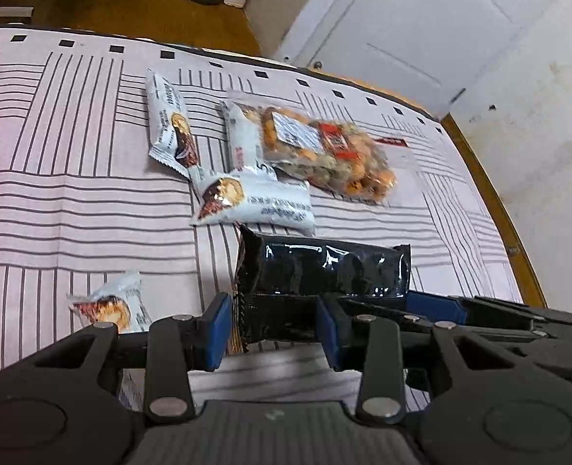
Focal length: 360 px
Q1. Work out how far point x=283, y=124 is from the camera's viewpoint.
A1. 30.7 cm

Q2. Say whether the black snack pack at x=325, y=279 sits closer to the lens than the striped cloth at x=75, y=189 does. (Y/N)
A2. Y

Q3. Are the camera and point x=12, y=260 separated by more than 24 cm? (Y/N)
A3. N

